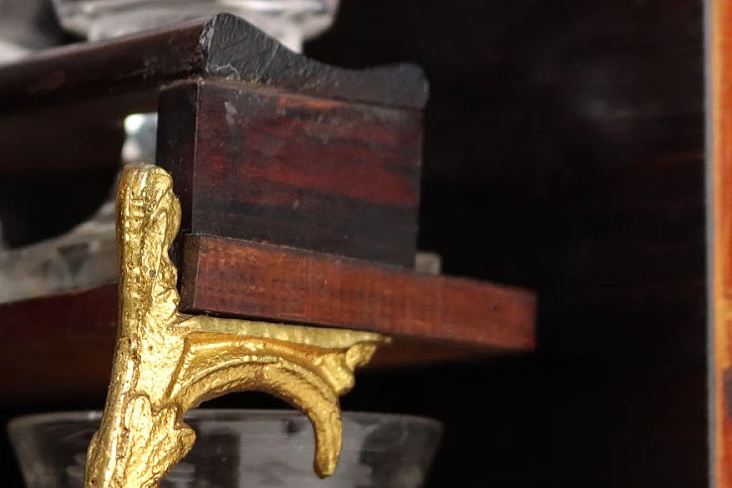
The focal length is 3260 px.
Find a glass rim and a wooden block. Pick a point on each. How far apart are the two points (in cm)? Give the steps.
Glass rim: pixel (236, 413), depth ≈ 46.2 cm
Wooden block: pixel (295, 168), depth ≈ 45.3 cm
Offset in the image plane ≈ 3.5 cm
Depth offset = 46.2 - 45.3 = 0.9 cm
Total distance = √(offset in the image plane² + depth offset²) = √(3.5² + 0.9²) = 3.6 cm
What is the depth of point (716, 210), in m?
0.468
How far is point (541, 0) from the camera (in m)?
0.491
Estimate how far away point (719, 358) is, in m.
0.468
